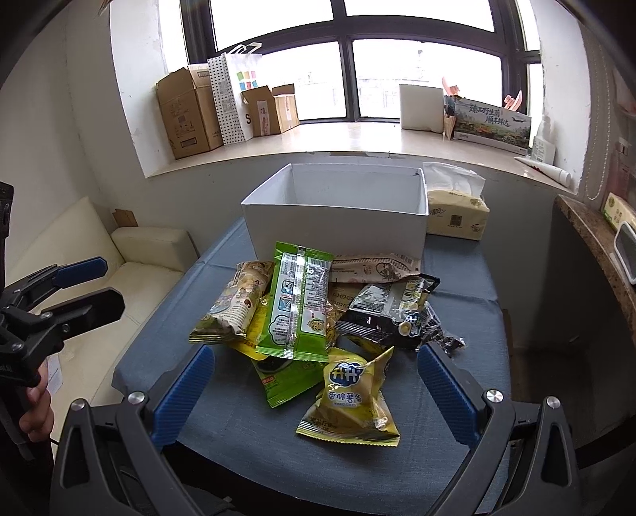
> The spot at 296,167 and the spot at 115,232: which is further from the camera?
spot at 115,232
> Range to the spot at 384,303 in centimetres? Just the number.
28.4
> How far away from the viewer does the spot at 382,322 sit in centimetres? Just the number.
26.5
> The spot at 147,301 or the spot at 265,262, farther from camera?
spot at 147,301
